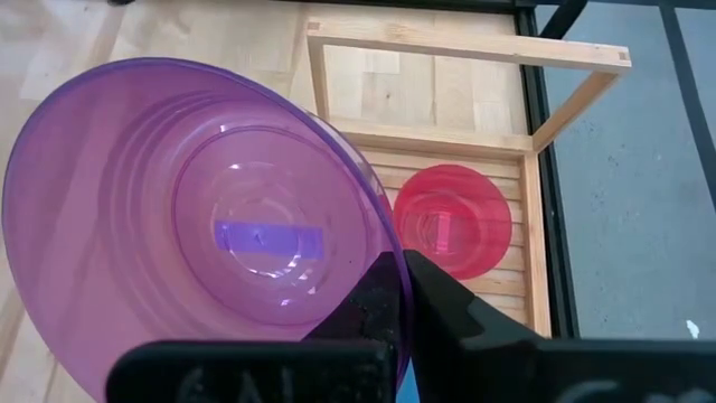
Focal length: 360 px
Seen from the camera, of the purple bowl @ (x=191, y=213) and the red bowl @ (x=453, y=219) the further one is the red bowl.
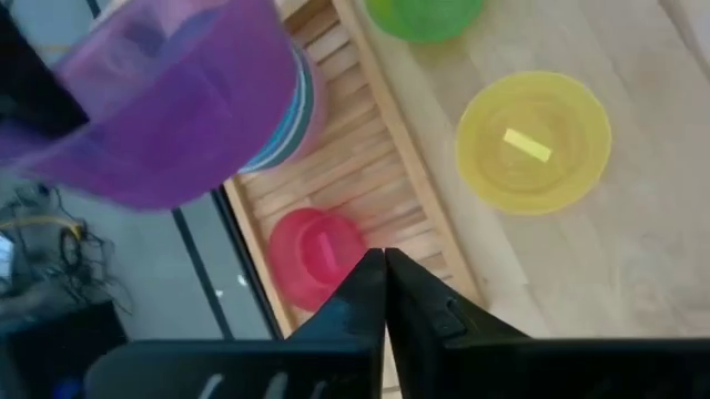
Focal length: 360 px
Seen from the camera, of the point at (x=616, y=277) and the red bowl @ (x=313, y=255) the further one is the red bowl @ (x=313, y=255).
